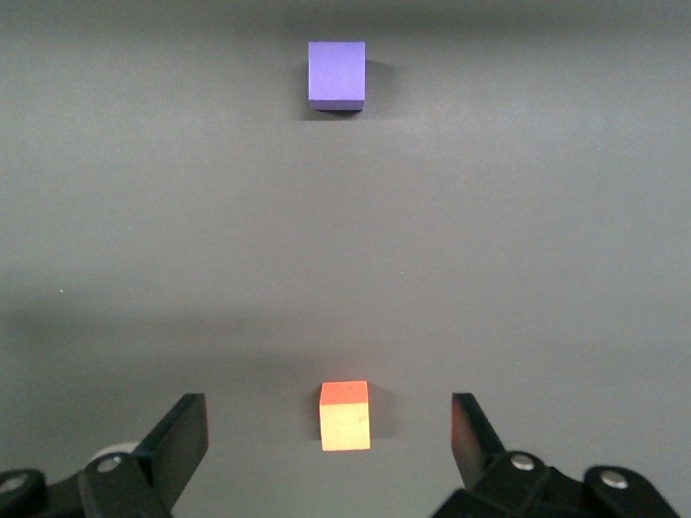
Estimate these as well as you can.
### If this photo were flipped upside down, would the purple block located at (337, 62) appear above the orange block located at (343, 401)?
no

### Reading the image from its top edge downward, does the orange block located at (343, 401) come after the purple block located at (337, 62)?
yes

